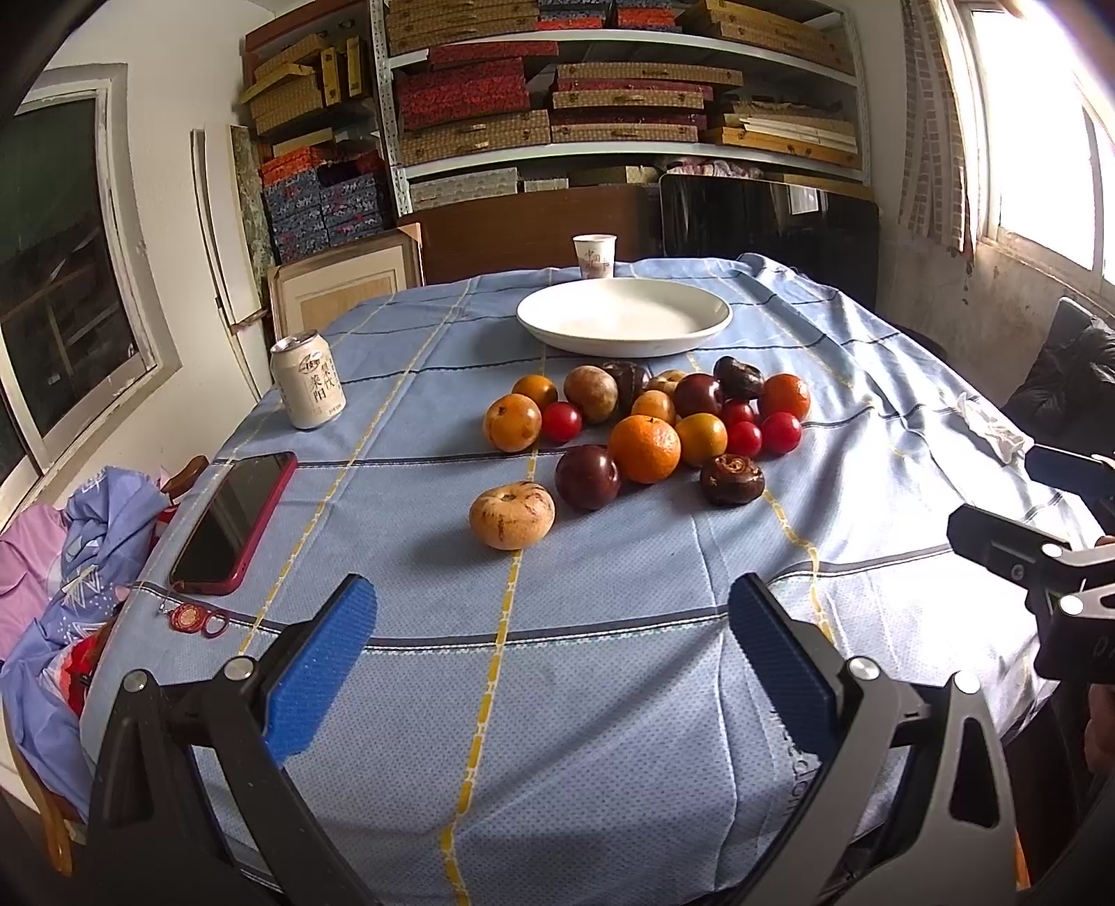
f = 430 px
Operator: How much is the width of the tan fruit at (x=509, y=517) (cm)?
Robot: approx. 4.6cm
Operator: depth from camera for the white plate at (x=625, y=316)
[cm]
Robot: approx. 52.6cm
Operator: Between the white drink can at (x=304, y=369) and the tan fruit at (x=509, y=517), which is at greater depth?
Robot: the white drink can
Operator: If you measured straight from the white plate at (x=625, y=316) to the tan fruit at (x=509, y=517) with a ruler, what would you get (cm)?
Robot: approx. 39.2cm
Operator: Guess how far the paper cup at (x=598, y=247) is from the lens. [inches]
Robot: approx. 24.9in
